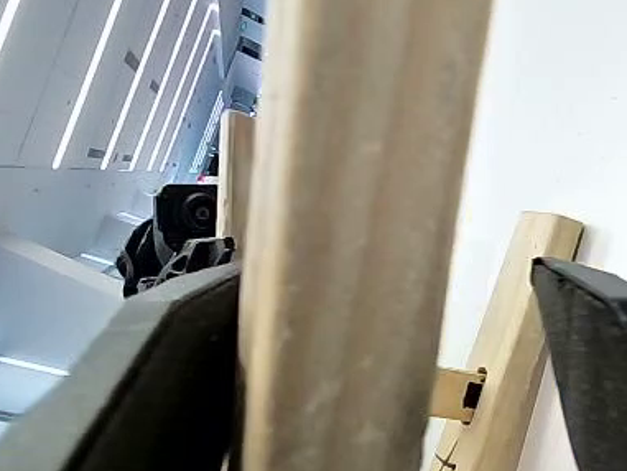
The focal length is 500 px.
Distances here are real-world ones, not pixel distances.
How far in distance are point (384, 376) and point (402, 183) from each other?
0.026 m

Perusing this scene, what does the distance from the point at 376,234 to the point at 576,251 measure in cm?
22.7

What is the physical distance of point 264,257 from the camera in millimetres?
66

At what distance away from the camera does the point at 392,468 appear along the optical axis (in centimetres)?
6.9

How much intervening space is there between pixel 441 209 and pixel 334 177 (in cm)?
1.6

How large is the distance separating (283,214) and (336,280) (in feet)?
0.035

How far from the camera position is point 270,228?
0.214 ft

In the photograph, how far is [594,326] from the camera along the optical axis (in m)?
0.068

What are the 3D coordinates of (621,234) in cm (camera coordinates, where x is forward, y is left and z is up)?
(22.6, -15.0, 0.1)

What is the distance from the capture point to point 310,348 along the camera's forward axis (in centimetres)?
6.5

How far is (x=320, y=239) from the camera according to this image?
0.064 m

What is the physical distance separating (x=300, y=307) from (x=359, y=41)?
0.034 metres

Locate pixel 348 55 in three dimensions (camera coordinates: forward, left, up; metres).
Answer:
(0.062, -0.004, 0.022)

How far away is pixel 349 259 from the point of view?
6.4 centimetres

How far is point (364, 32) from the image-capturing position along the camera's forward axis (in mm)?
62

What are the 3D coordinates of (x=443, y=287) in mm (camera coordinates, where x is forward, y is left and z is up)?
(70, -19, -8)

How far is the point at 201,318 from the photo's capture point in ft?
0.235

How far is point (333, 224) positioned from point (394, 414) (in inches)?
1.09
